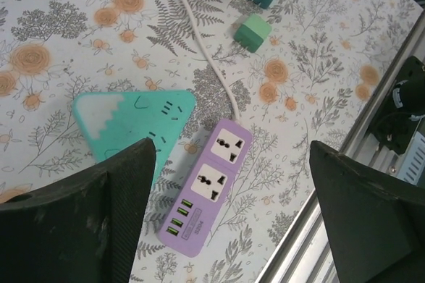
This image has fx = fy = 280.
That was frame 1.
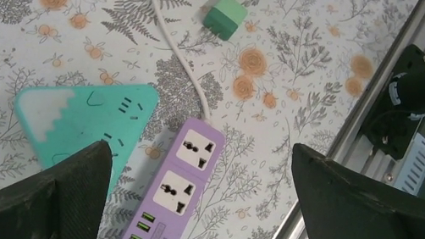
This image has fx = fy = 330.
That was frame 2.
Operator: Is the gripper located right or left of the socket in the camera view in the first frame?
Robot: Right
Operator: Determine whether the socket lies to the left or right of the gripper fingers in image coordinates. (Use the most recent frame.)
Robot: Left
